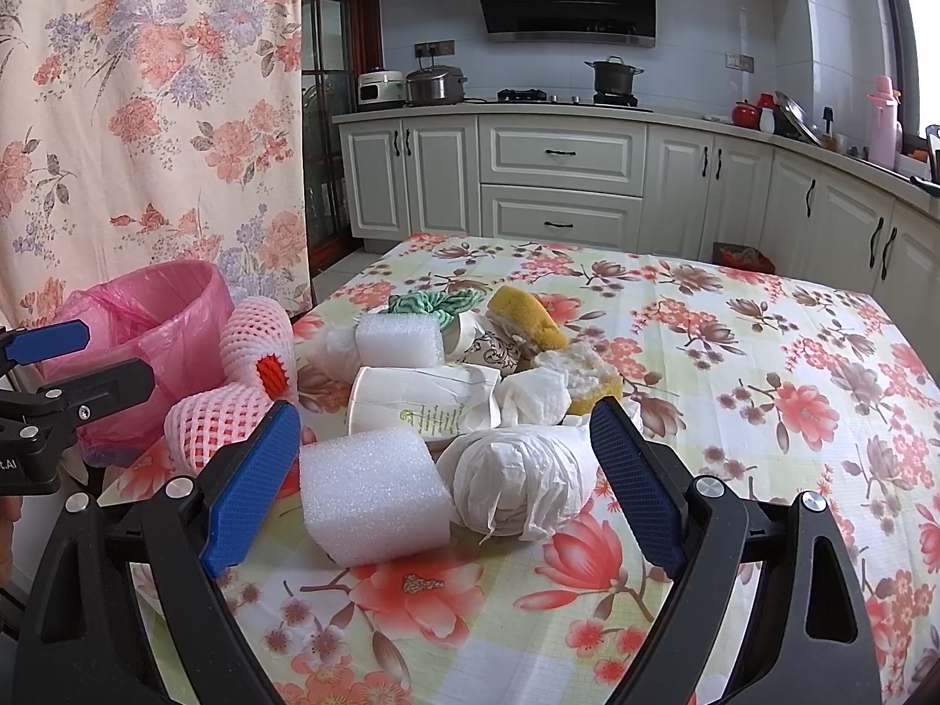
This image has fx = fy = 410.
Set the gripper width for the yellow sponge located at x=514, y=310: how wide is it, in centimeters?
about 3.5 centimeters
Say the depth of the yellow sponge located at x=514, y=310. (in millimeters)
about 311 millimeters
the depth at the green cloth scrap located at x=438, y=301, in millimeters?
about 302 millimeters
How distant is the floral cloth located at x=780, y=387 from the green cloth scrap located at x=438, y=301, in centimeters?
about 32.5 centimeters
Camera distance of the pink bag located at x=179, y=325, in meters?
about 0.298 meters
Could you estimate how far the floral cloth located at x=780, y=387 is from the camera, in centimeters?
about 27.1 centimeters
